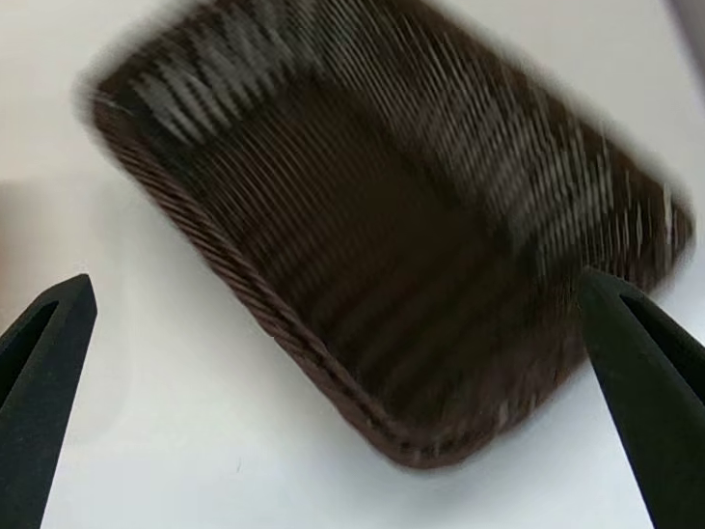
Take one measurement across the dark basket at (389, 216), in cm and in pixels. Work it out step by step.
True span ≈ 20.0 cm
Edge pixels: (244, 307), (516, 61)
Apparent span = √((516 - 244)² + (307 - 61)²) = 367 px
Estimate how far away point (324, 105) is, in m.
0.437
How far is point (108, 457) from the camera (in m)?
0.386
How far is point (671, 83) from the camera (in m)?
0.420
